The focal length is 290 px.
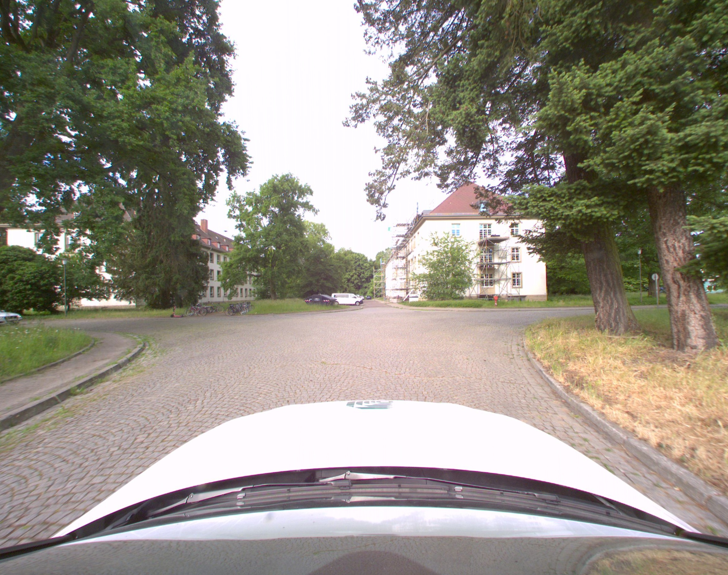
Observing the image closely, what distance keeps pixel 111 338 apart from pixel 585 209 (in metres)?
16.2

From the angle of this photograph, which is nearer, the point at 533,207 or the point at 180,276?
the point at 533,207

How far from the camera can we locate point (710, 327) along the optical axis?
5.69 m

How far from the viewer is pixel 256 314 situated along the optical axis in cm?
2651

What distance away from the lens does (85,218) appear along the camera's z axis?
11702 mm

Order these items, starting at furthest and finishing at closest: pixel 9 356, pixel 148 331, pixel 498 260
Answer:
pixel 498 260 → pixel 148 331 → pixel 9 356

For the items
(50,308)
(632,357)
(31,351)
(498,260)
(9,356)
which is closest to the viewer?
(632,357)

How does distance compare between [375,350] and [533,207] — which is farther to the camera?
[375,350]

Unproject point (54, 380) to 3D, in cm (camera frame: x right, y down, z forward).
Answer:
(-597, 178, 556)

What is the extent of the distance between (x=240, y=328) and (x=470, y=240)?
34009 mm

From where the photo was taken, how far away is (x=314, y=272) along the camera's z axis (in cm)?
6331

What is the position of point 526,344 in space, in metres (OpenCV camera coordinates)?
(4.12, 1.43, 7.25)

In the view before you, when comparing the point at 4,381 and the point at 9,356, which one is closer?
the point at 4,381

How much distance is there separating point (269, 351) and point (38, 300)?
33.1 m

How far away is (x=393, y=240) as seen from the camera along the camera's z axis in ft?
174

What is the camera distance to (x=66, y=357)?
759 cm

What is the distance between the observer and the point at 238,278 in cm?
4365

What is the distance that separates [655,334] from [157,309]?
40.5m

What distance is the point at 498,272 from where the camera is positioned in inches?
1563

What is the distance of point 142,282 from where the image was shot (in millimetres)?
28829

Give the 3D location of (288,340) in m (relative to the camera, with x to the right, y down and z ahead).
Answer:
(-2.57, 1.80, 9.79)

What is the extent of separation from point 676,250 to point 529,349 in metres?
3.22

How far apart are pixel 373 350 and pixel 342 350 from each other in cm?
82
